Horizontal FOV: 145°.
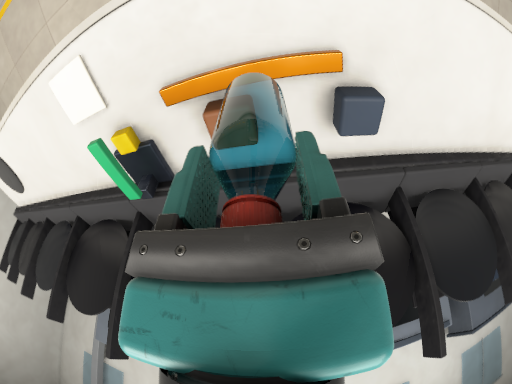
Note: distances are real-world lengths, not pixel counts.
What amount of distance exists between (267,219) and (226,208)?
0.020 meters

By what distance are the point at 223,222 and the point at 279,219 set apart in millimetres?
25

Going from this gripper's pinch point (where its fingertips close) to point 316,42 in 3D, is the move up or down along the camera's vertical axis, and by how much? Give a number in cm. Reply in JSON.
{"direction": "up", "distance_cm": 20.4}

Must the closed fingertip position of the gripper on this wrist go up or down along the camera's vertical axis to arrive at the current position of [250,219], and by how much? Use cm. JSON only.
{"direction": "down", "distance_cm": 3.2}

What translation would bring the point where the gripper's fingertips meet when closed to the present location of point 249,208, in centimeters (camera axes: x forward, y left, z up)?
(-4.4, 0.1, -2.7)

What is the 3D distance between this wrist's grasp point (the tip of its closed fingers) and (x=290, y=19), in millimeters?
244

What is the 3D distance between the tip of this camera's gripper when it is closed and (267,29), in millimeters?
234

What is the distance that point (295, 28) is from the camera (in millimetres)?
221

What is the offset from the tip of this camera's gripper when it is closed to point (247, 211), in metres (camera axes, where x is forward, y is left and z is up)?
(-0.045, 0.002, -0.029)

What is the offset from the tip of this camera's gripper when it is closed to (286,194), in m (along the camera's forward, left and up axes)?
(0.298, -0.067, -0.026)

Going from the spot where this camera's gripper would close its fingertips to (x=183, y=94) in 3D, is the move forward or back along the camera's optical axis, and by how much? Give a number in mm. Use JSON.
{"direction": "forward", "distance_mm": 161}

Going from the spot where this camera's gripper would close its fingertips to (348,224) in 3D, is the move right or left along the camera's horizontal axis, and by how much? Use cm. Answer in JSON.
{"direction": "right", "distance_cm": 3.3}

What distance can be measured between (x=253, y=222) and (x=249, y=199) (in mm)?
13

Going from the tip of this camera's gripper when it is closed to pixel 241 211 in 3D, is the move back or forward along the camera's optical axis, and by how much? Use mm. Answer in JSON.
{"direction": "back", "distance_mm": 44}

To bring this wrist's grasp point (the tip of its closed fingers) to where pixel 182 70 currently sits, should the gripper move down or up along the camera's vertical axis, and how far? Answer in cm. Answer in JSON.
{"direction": "up", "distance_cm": 17.7}

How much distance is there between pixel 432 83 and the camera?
247 millimetres

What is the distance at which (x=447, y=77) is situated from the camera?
226 mm

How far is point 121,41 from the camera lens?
0.212 metres

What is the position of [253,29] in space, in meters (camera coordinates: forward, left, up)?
(0.225, 0.004, 0.234)

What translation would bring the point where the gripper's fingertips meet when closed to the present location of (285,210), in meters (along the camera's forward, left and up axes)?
(0.347, -0.072, -0.064)
